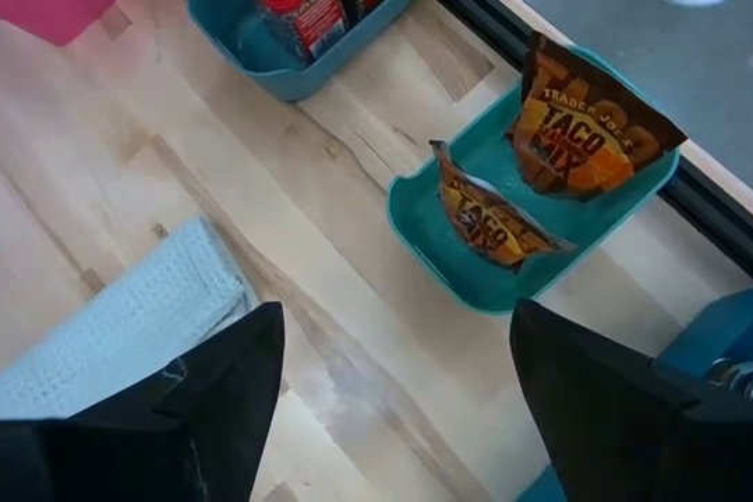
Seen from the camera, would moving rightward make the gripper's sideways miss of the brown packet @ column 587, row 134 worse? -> No.
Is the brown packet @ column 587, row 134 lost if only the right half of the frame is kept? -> No.
